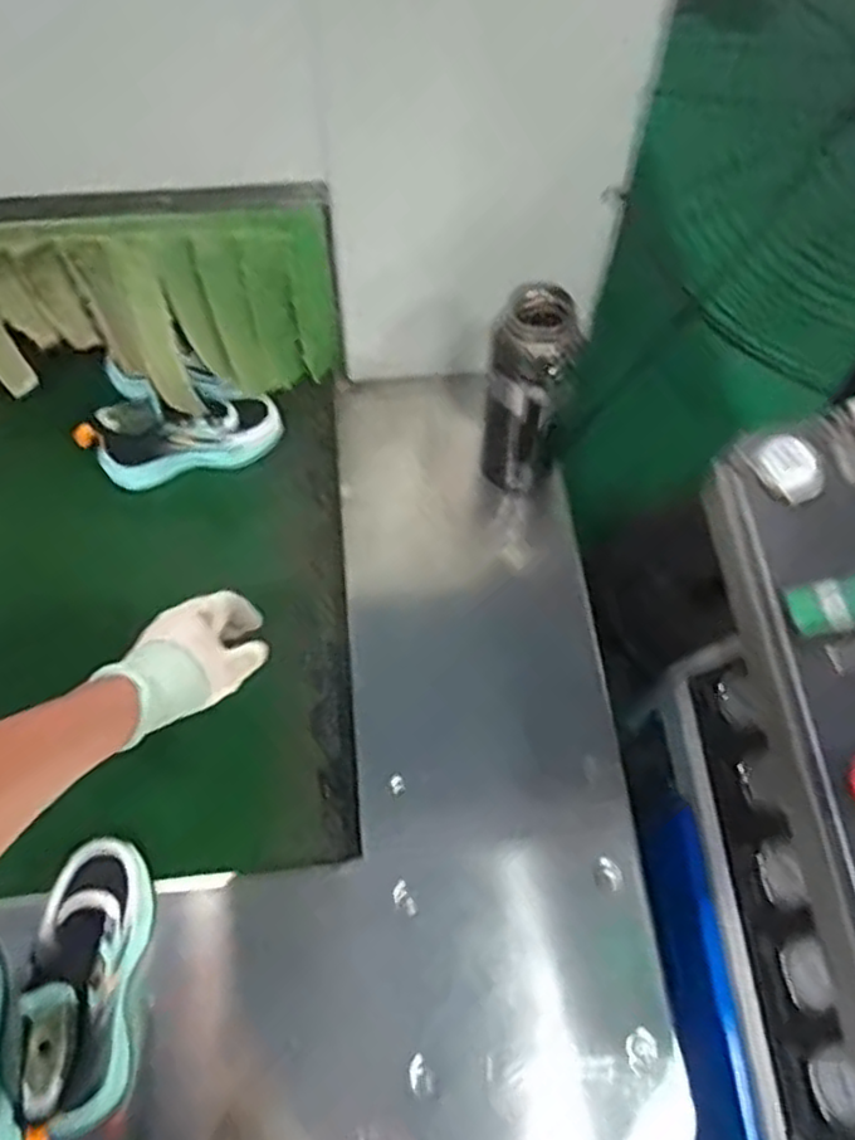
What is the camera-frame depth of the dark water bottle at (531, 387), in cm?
81.8
